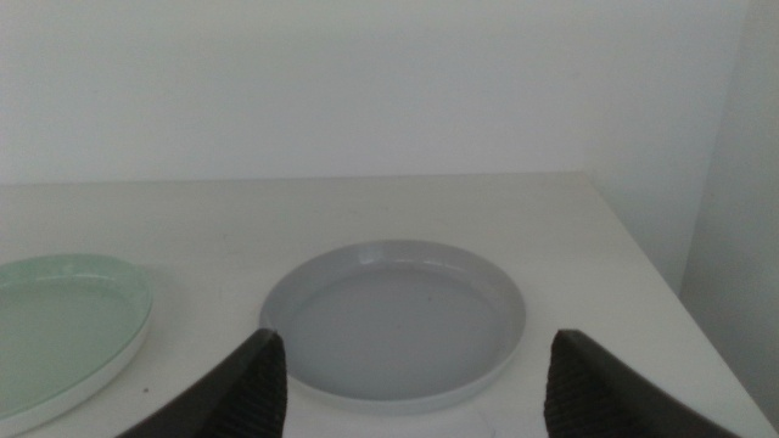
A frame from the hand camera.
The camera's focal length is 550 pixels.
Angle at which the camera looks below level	26 degrees
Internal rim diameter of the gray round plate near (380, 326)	17.3 centimeters
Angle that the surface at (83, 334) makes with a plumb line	90 degrees
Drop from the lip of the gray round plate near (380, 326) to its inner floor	1.7 centimeters
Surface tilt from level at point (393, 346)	0 degrees
